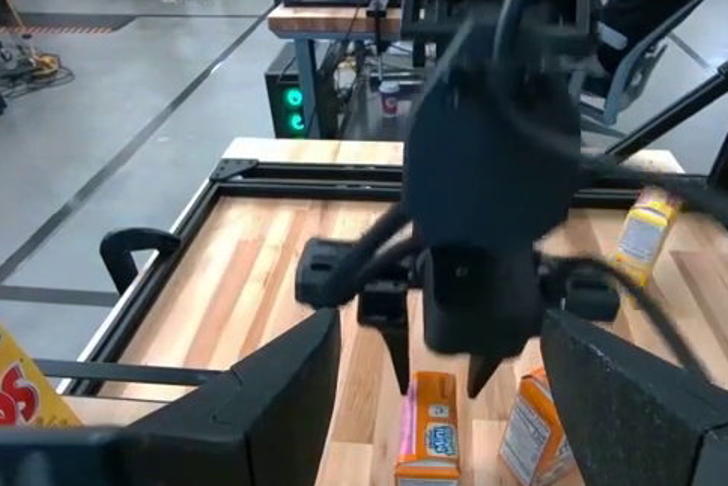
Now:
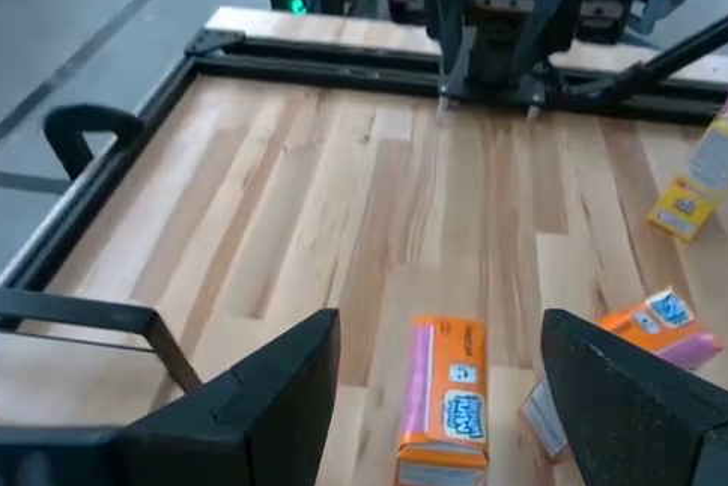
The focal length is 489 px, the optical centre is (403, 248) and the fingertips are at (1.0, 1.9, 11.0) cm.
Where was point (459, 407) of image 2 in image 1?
[437, 434]
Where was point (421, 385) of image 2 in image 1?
[410, 421]
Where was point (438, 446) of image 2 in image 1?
[422, 462]
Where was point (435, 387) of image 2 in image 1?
[419, 421]
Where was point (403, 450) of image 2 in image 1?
[398, 469]
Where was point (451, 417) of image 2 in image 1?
[432, 441]
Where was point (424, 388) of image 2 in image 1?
[412, 423]
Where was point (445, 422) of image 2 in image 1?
[427, 444]
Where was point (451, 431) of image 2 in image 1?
[432, 451]
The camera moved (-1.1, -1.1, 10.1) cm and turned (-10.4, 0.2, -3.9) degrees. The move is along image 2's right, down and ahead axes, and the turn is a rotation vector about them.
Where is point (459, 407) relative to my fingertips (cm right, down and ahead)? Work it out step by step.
Same point in image 1: (437, 434)
Lens distortion: small
With the camera's turn undone = (437, 434) rotated by (10.4, -0.2, 3.9) degrees = (424, 340)
Shift in y = 340 - 407 = -67 px
Pixels from centre = 340 - 248 = 92 px
Depth = (focal length * move down - pixels from centre * move ahead) / shift = (489 * (-1.1) - 92 * 10.1) / (-67) = (-537.9 - 929.2) / (-67) = -1467.1 / (-67) = 21.9 cm
Right of the camera = (x - centre x) * depth / focal length = (459 - 403) * 21.9 / 489 = 2.5 cm
Down from the camera = (y - centre y) * depth / focal length = (407 - 248) * 21.9 / 489 = 7.1 cm
From the fingertips = (right, down, depth) - fingertips = (2.5, 7.1, 21.9) - (1.0, 1.9, 11.0) = (1.5, 5.2, 10.9) cm
Would closing now pinch that exact spot? no
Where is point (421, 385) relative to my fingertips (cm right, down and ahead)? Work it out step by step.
Same point in image 1: (410, 421)
Lens distortion: small
With the camera's turn undone = (410, 421) rotated by (10.4, -0.2, 3.9) degrees = (400, 326)
Shift in y = 326 - 385 = -59 px
Pixels from centre = 326 - 248 = 78 px
Depth = (focal length * move down - pixels from centre * move ahead) / shift = (489 * (-1.1) - 78 * 10.1) / (-59) = (-537.9 - 787.8) / (-59) = -1325.7 / (-59) = 22.5 cm
Right of the camera = (x - centre x) * depth / focal length = (421 - 403) * 22.5 / 489 = 0.8 cm
Down from the camera = (y - centre y) * depth / focal length = (385 - 248) * 22.5 / 489 = 6.3 cm
From the fingertips = (right, down, depth) - fingertips = (0.8, 6.3, 22.5) - (1.0, 1.9, 11.0) = (-0.2, 4.4, 11.5) cm
Would closing now pinch that exact spot? no
